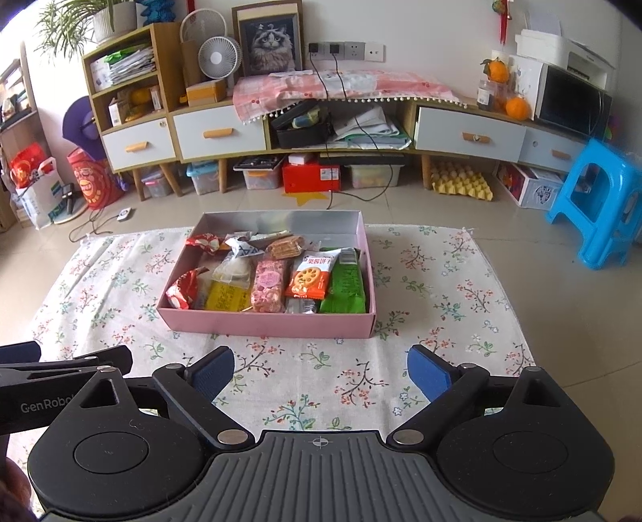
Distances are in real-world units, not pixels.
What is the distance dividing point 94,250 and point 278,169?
816 mm

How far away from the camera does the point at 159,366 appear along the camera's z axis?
0.30 m

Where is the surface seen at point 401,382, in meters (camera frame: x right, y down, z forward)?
(0.082, 0.108, 0.288)

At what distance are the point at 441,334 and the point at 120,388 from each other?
32.7 cm

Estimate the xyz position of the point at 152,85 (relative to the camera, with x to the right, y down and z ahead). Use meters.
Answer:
(-0.719, -0.814, 0.931)

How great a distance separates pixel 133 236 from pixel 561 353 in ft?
3.49

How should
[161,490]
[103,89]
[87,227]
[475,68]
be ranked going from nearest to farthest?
[161,490]
[103,89]
[475,68]
[87,227]

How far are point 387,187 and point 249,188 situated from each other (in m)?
0.57

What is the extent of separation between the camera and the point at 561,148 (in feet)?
2.89

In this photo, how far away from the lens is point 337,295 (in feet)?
1.06

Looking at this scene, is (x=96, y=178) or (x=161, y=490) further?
(x=96, y=178)

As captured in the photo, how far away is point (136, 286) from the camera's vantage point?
38.7 centimetres

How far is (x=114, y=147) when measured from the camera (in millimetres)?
966

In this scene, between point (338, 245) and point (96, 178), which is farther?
point (96, 178)

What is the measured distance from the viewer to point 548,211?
1.06 metres

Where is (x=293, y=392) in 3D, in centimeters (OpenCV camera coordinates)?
(-2.8, 11.5, 28.4)

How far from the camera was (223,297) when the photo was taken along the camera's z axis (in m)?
0.34

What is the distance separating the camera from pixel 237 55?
2.777 ft

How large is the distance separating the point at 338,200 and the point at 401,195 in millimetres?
252

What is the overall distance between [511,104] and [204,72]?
1.18 meters

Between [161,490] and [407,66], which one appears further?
[407,66]

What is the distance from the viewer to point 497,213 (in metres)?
1.04

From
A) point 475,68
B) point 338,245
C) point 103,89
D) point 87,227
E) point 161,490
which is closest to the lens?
point 161,490
